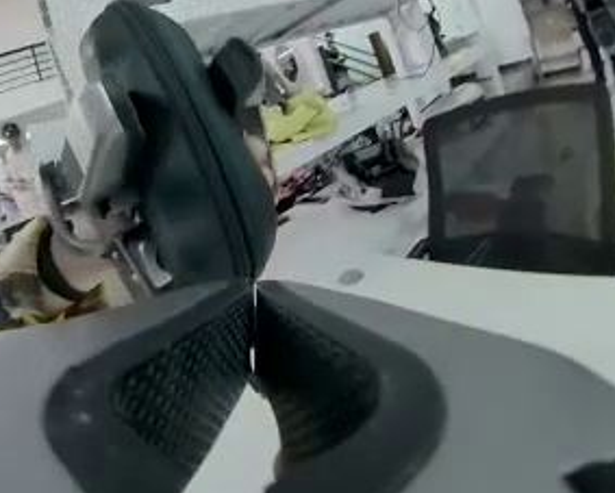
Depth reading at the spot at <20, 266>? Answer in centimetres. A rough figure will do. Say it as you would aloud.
Twenty-two centimetres
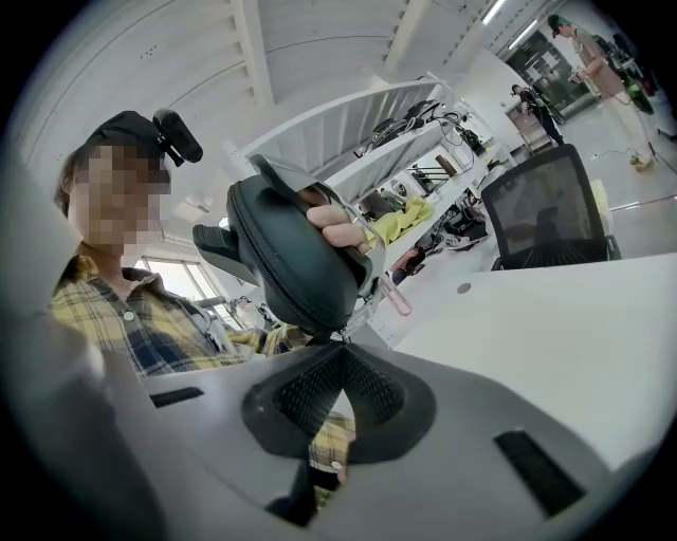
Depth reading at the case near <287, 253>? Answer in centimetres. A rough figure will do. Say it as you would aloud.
Eight centimetres
